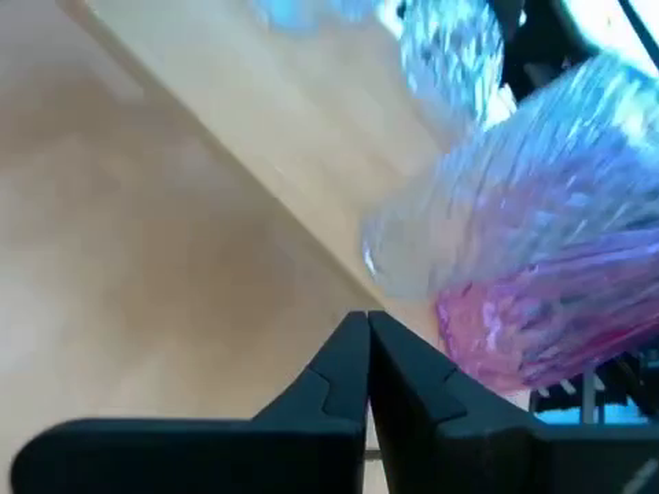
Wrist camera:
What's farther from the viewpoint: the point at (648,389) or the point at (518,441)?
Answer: point at (648,389)
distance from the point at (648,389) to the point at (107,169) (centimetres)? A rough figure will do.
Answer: 77
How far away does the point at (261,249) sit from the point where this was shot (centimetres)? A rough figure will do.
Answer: 35
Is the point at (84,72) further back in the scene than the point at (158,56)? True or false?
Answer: True.
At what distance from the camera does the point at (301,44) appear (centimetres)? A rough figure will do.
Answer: 24
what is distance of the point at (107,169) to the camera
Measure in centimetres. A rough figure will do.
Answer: 29
